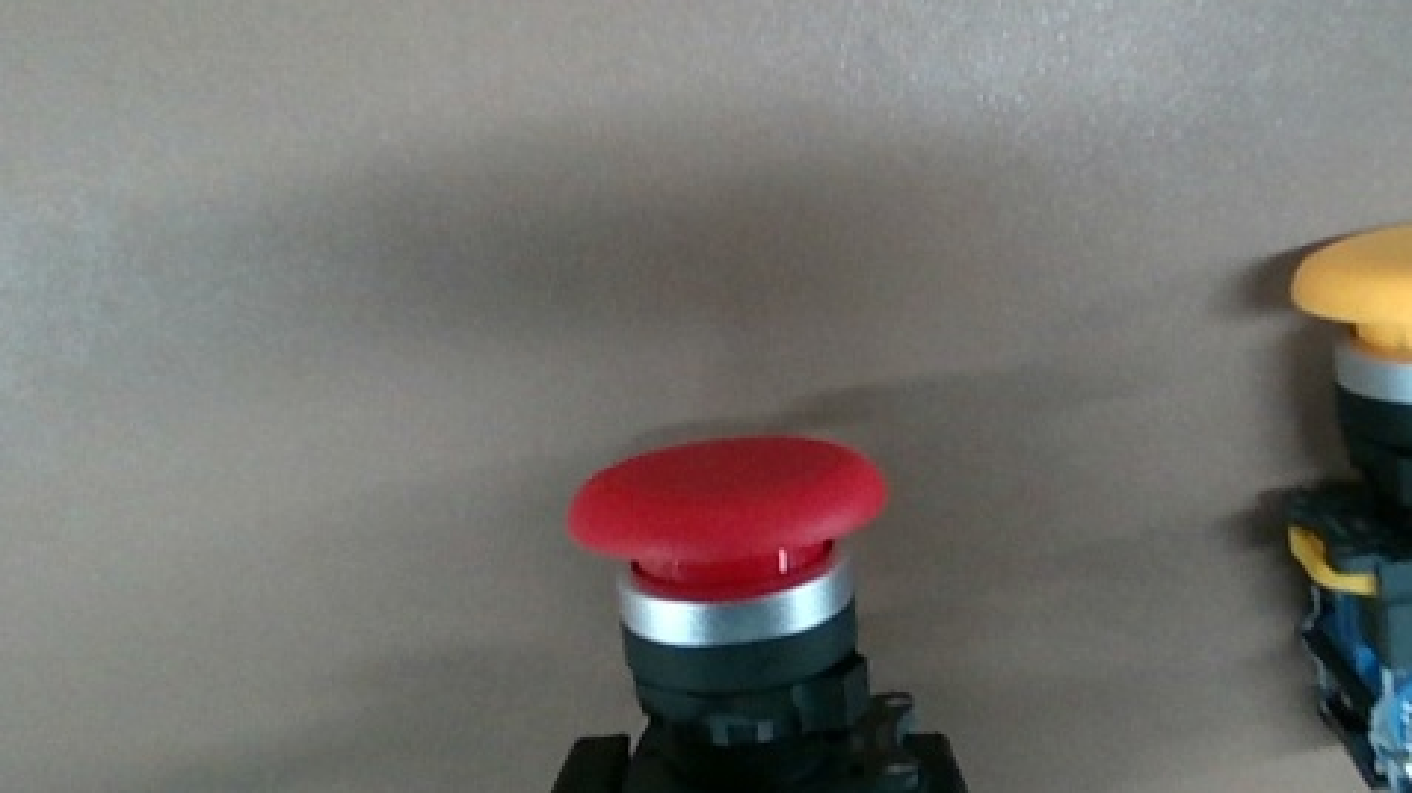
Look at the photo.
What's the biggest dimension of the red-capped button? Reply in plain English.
That's around 3.8 centimeters.

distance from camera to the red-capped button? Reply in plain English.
Depth: 13.5 centimeters.

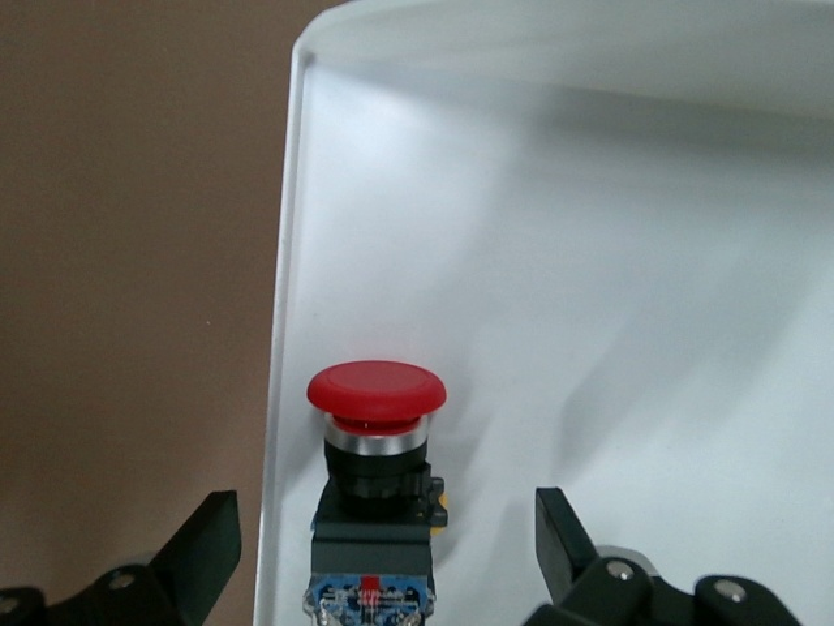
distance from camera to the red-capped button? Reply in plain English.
Depth: 13.9 centimeters.

